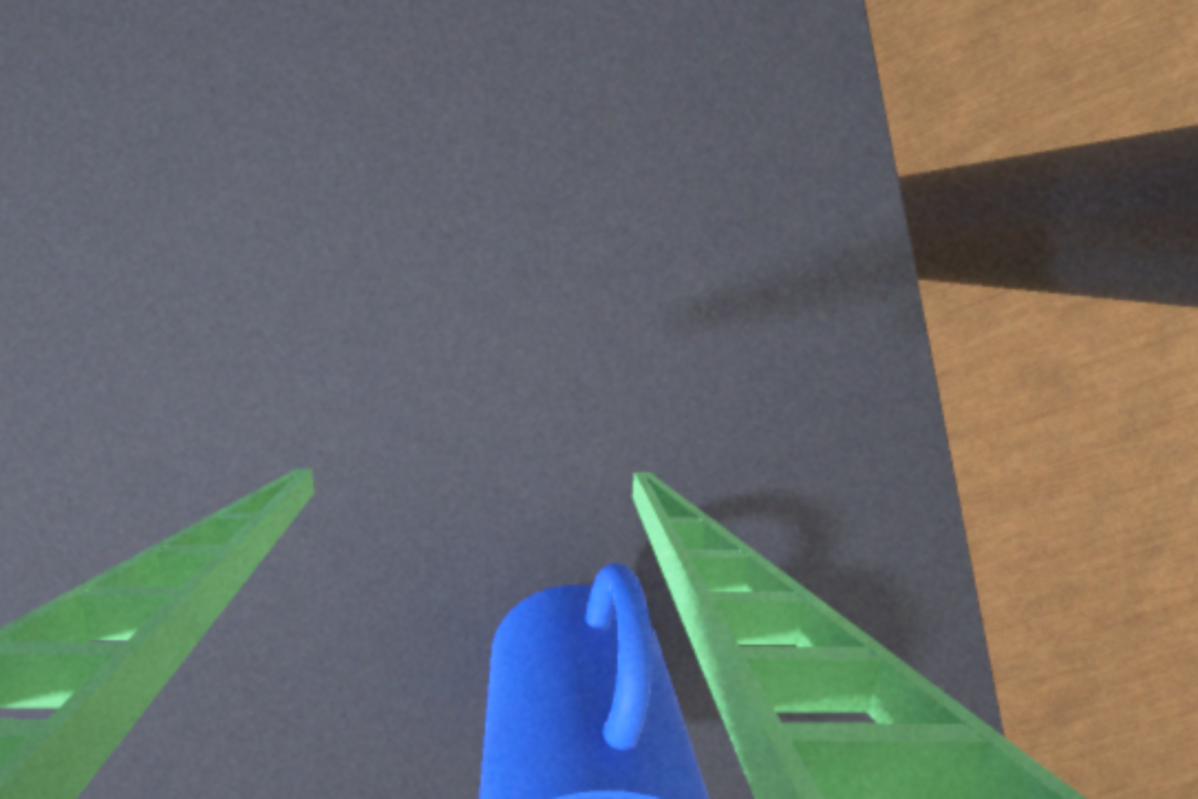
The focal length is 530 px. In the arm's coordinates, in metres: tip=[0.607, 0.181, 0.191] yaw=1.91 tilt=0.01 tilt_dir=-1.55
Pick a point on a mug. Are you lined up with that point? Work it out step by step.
Mug: at (587, 760)
Spot straight below the gripper: (496, 378)
Offset right in the picture ≈ 0.030 m
Offset up in the picture ≈ -0.091 m
Picture right, in the arm's axes = (cos(yaw), sin(yaw)) = (cos(1.91), sin(1.91)) = (-0.333, 0.943)
Picture up, in the arm's axes = (-sin(yaw), cos(yaw)) = (-0.943, -0.333)
Move = offset right × picture right + offset up × picture up = 0.030 × (-0.333, 0.943) + (-0.091) × (-0.943, -0.333) = (0.076, 0.059) m
New position = tip + move = (0.607, 0.181) + (0.076, 0.059) = (0.683, 0.240) m
Distance to move = √(0.076² + 0.059²) = 0.096 m
Lined up (within 0.02 m)? 0.096 ≥ 0.02, so no
